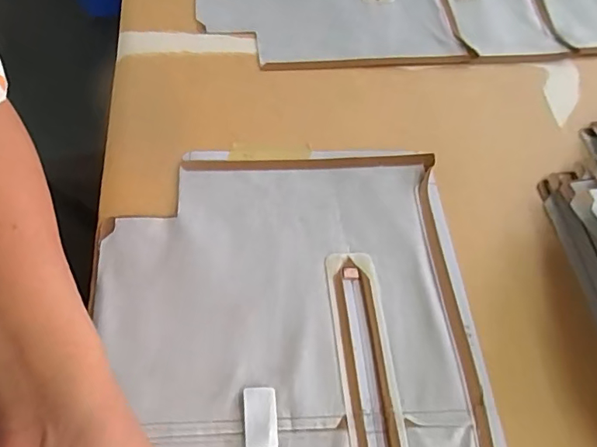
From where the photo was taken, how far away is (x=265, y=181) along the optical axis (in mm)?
369

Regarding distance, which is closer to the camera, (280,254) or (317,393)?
(317,393)

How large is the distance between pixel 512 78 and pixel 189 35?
28.5 cm

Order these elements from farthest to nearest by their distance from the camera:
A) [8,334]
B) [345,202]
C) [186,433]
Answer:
[345,202], [186,433], [8,334]

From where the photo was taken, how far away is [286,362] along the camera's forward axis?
0.318 m

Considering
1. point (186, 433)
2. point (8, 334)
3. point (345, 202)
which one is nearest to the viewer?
point (8, 334)

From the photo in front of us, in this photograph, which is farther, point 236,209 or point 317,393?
point 236,209

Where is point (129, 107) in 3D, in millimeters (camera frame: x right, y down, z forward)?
(-141, -96, 385)

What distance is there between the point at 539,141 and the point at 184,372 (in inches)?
12.83

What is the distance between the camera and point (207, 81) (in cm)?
40.5

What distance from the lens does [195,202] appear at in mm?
355

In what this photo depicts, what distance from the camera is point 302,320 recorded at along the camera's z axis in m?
0.332

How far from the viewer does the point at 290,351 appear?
12.66 inches

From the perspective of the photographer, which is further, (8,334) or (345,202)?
(345,202)

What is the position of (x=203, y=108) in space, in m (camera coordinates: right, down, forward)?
(-0.079, -0.095, 0.391)

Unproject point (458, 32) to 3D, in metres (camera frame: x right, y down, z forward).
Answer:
(0.143, -0.174, 0.455)

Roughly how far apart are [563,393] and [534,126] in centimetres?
20.2

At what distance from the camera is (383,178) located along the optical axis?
381 millimetres

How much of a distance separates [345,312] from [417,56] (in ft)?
0.783

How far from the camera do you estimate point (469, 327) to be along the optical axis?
0.345 metres

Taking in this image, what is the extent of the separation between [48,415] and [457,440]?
0.744 ft

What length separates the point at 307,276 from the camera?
344 millimetres

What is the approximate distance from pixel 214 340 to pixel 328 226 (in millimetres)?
112
